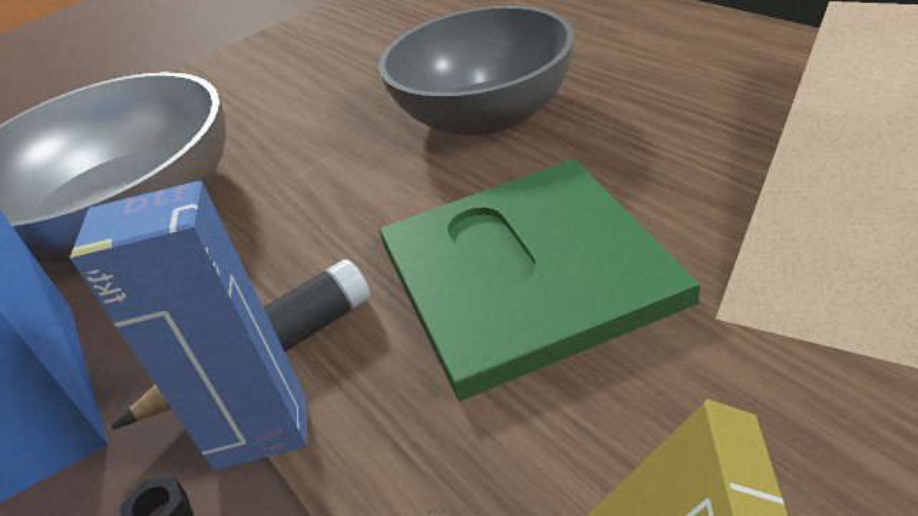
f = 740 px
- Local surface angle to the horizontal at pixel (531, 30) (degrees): 72
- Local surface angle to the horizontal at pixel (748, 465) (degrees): 32
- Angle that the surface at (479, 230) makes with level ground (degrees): 0
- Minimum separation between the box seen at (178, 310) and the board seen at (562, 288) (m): 0.043
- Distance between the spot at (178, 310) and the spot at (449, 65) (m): 0.228
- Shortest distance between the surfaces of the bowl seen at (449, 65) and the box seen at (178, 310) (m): 0.131
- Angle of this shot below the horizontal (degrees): 39
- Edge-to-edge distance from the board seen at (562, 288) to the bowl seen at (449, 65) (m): 0.033
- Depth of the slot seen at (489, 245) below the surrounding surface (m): 0.003
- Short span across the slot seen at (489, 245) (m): 0.021
